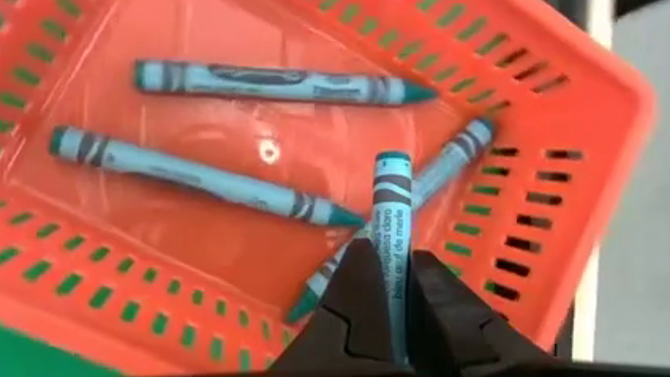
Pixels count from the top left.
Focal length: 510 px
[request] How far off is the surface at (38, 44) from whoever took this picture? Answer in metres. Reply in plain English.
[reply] Looking through the camera, the surface at (38, 44) is about 0.13 metres away.
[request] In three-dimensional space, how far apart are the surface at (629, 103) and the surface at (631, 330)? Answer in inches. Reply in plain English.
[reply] From the surface at (629, 103) to the surface at (631, 330) it is 48 inches.
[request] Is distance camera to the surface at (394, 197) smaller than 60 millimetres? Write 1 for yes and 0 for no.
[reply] 0
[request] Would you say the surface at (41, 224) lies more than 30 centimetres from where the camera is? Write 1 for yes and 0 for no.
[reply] 0
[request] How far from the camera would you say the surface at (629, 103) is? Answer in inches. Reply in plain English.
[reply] The estimated depth of the surface at (629, 103) from the camera is 5 inches.
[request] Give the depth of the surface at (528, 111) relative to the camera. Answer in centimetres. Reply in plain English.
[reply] Relative to the camera, the surface at (528, 111) sits at a depth of 15 centimetres.
